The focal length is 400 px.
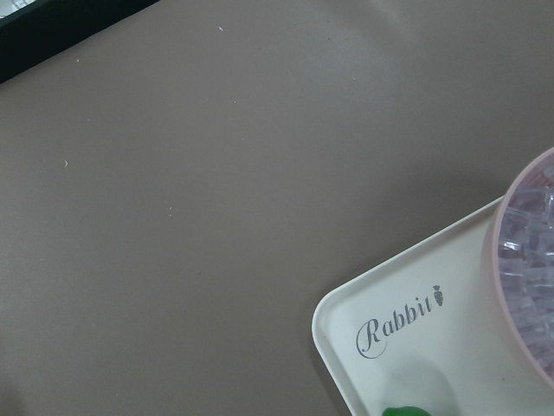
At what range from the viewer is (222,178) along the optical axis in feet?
1.26

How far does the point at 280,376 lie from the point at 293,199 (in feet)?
0.50

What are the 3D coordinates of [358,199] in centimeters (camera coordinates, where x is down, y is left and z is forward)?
(-1.0, -7.5, 37.0)

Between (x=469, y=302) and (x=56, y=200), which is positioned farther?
(x=56, y=200)

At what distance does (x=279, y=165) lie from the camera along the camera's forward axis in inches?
15.16

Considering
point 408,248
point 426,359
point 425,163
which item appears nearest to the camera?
point 426,359

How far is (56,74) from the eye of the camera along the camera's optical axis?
433 millimetres

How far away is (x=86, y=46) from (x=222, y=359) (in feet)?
1.19

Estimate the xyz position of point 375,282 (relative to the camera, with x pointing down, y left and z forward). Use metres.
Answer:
(0.061, -0.083, 0.344)

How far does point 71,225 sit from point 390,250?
29.6 centimetres

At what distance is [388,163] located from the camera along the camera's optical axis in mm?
379

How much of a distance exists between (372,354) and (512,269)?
4.90 inches

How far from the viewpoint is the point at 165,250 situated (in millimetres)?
367

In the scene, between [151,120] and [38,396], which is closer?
[38,396]

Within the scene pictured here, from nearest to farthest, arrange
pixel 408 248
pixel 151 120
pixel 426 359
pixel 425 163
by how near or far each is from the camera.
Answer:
pixel 426 359
pixel 408 248
pixel 425 163
pixel 151 120

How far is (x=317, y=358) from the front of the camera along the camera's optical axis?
33.1 centimetres

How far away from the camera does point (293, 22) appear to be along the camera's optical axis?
1.428 ft

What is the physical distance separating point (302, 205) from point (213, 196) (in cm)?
8.4

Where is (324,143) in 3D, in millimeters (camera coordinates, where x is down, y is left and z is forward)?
(-65, -45, 389)

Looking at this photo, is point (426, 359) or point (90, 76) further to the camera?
point (90, 76)

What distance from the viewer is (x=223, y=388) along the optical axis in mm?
328

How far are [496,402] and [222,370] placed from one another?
21.7 centimetres

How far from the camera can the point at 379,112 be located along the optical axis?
0.40m
